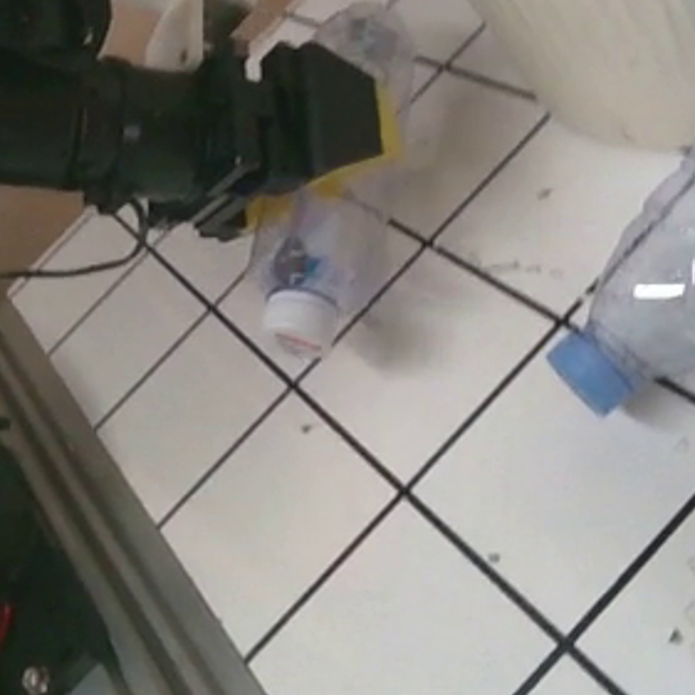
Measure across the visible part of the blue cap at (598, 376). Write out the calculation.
Actual size: about 3.0 cm
Opposite edges: (562, 340), (623, 401)
Size in the image = sqrt((623 - 562)^2 + (401 - 340)^2) = 86 px
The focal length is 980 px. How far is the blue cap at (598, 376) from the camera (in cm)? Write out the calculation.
Depth = focal length * actual size / size in the image = 980 * 3.0 / 86 = 34.2 cm
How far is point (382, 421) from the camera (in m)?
0.447
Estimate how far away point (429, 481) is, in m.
0.413
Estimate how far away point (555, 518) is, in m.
0.369
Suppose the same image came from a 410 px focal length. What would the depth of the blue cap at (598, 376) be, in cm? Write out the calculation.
Depth = focal length * actual size / size in the image = 410 * 3.0 / 86 = 14.3 cm
